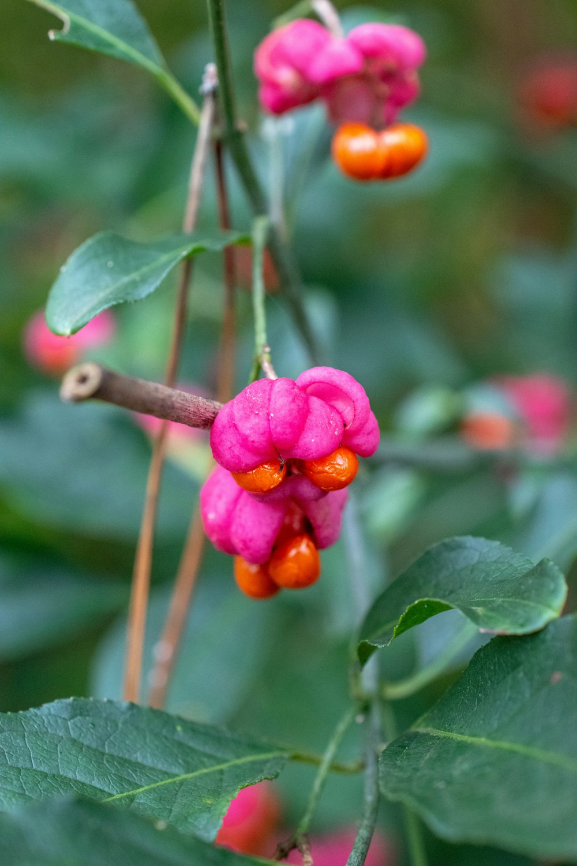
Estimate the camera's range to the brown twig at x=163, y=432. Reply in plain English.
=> The brown twig at x=163, y=432 is at a depth of 13.2 centimetres.
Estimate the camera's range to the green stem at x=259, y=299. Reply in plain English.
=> The green stem at x=259, y=299 is at a depth of 11.4 centimetres.
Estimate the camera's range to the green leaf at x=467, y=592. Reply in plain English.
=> The green leaf at x=467, y=592 is at a depth of 11.0 centimetres.
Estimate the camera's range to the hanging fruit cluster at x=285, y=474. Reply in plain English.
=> The hanging fruit cluster at x=285, y=474 is at a depth of 10.8 centimetres.
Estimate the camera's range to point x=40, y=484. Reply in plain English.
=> Point x=40, y=484 is at a depth of 19.4 centimetres.
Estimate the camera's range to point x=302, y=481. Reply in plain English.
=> Point x=302, y=481 is at a depth of 10.9 centimetres.
